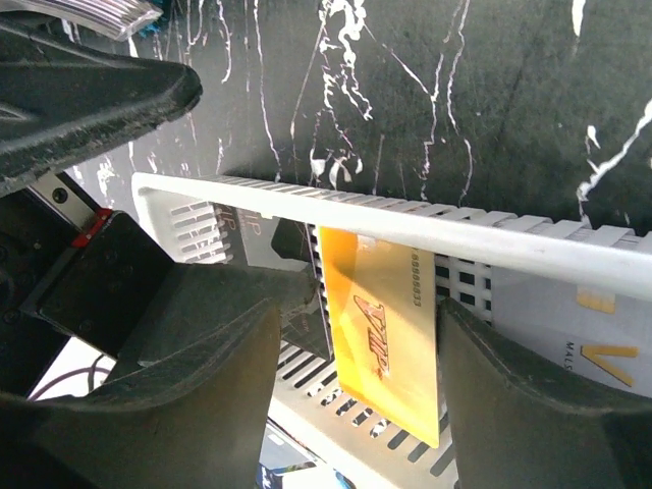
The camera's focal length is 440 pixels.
<question>What distance separates the surface at (403, 344) from the surface at (540, 89)?</question>
<answer>Best guess: 8.7 cm.</answer>
<question>depth of the surface at (78, 143)</question>
<answer>Close to 10.2 cm.</answer>
<question>Now determine: the surface at (415, 243) or the surface at (403, 344), which is farther from the camera?</question>
<answer>It's the surface at (403, 344).</answer>
<question>What's the as-the-crow-flies distance from the surface at (398, 291) to the surface at (39, 84)?</question>
<answer>11.1 cm</answer>
<question>need distance the surface at (78, 143) to the surface at (415, 243)</question>
<answer>Close to 8.0 cm.</answer>
<question>Estimate the distance from the camera to the surface at (540, 89).</question>
<answer>I'd say 10.4 cm.</answer>
